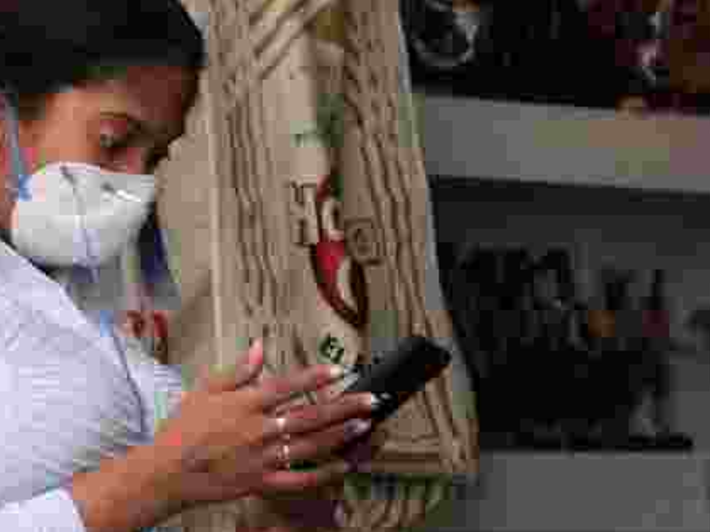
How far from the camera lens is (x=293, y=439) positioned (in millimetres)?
2133

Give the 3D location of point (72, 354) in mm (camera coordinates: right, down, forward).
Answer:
(-246, 78, 2204)

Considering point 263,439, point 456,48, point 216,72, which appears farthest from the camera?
point 456,48

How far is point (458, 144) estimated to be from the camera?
4161 mm

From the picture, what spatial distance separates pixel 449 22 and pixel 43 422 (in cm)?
212

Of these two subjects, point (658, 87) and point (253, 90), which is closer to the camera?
point (253, 90)

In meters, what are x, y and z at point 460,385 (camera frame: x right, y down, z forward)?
(0.13, 0.15, 3.18)

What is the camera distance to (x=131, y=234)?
7.55 ft

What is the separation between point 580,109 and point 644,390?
557 mm

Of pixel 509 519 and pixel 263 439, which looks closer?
pixel 263 439

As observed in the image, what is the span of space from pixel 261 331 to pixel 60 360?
78cm

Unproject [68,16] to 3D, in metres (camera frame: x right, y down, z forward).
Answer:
(-0.25, -0.22, 2.25)

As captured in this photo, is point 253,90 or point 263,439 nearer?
point 263,439

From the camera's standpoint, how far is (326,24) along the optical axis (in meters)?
3.13

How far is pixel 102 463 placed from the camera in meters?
2.18

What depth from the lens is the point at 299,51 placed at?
3065mm

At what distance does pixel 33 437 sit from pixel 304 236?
3.10 feet

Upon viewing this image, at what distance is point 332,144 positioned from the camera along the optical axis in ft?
10.2

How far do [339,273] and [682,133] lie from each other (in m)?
1.60

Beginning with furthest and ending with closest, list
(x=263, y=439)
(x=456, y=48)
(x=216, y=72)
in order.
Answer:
(x=456, y=48), (x=216, y=72), (x=263, y=439)

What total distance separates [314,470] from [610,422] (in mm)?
2347

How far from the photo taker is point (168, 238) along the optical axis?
2972mm

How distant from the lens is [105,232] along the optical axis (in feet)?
7.45
